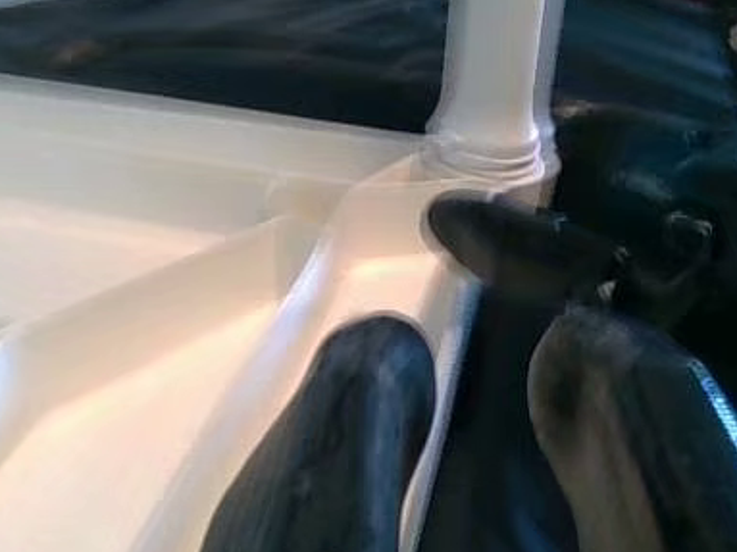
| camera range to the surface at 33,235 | 31 cm |
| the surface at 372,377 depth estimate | 8 cm |
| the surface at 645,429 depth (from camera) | 7 cm |
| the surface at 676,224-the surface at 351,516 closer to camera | the surface at 351,516 |
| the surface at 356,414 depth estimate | 7 cm |
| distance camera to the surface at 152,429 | 21 cm |
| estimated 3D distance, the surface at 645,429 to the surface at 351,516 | 3 cm |
